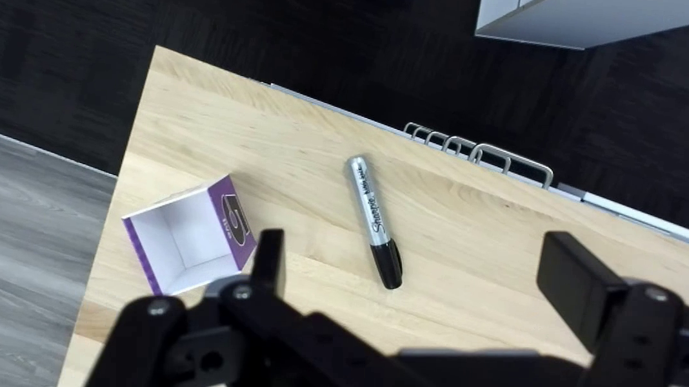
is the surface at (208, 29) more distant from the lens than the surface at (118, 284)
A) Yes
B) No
A
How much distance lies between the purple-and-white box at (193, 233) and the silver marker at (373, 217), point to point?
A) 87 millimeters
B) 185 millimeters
B
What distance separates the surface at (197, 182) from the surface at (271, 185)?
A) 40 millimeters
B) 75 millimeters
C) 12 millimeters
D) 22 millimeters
B
